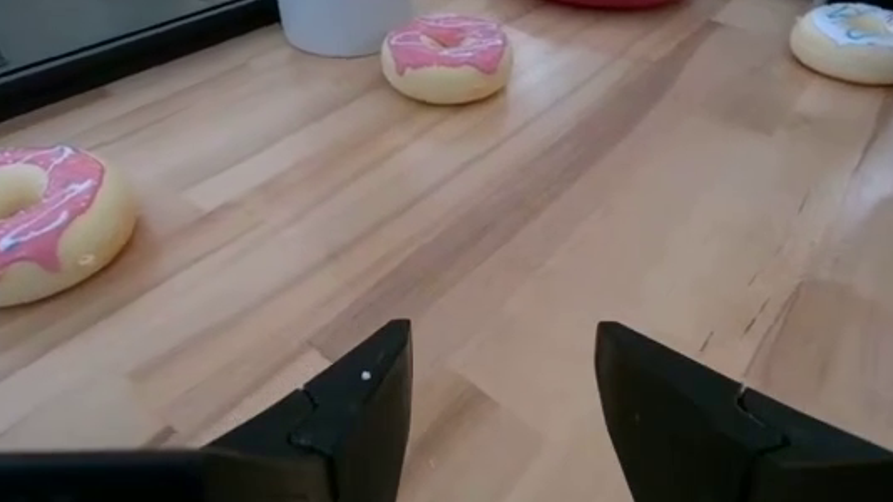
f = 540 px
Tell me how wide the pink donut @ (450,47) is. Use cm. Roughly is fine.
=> 8 centimetres
